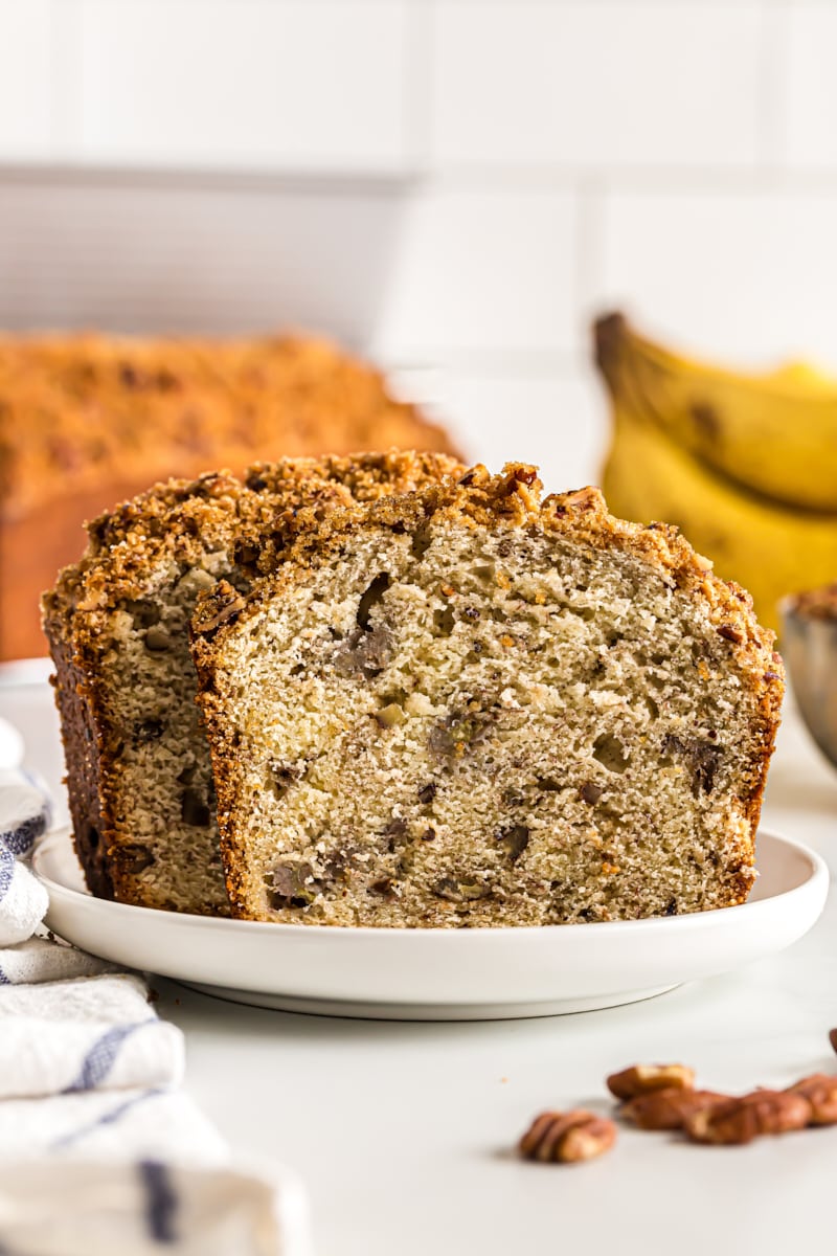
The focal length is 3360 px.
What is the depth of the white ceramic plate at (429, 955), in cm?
63.8
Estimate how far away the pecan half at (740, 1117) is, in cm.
60.1
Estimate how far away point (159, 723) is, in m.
0.694
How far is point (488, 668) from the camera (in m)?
0.674
